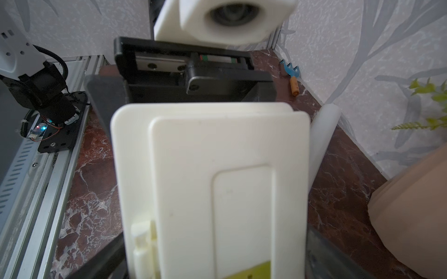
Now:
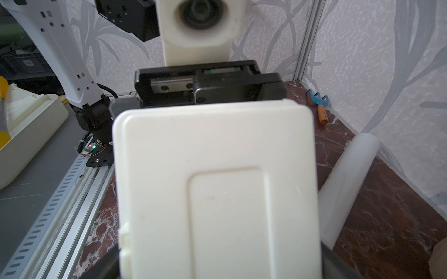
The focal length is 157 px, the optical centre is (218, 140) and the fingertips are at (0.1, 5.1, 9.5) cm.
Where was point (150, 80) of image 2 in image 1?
[134, 53]
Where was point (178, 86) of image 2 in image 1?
[167, 66]
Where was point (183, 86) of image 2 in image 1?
[174, 67]
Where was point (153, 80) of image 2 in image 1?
[138, 54]
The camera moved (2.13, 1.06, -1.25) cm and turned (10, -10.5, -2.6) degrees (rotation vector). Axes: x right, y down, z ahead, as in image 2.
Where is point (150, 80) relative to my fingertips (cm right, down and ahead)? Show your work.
Same point in image 1: (134, 53)
Lens distortion: small
Without the rotation = (134, 53) rotated by (-10, 10.5, 2.6) degrees = (175, 88)
Disparity in x = 175 - 150 = 25 px
Pixels from centre = 175 - 218 = -43 px
Depth = (focal length * move right - pixels from centre * move ahead) / disparity = (157 * 2.13 - (-43) * (-1.25)) / 25 = (334.41 - 53.75) / 25 = 280.66 / 25 = 11.2 cm
Right of the camera ~ -4.8 cm
Down from the camera ~ -4.0 cm
From the fingertips = (right, down, depth) - fingertips = (-4.8, -4.0, 11.2) - (0.1, 5.1, 9.5) = (-4.9, -9.1, 1.7) cm
Between the fingers? no
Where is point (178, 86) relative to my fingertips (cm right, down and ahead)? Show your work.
Same point in image 1: (167, 66)
Lens distortion: small
Without the rotation = (167, 66) rotated by (-10, 10.5, 2.6) degrees = (202, 98)
Disparity in x = 202 - 178 = 24 px
Pixels from centre = 202 - 218 = -16 px
Depth = (focal length * move right - pixels from centre * move ahead) / disparity = (157 * 2.13 - (-16) * (-1.25)) / 24 = (334.41 - 20) / 24 = 314.41 / 24 = 13.1 cm
Right of the camera ~ -3.3 cm
Down from the camera ~ -4.2 cm
From the fingertips = (right, down, depth) - fingertips = (-3.3, -4.2, 13.1) - (0.1, 5.1, 9.5) = (-3.4, -9.3, 3.6) cm
Between the fingers? no
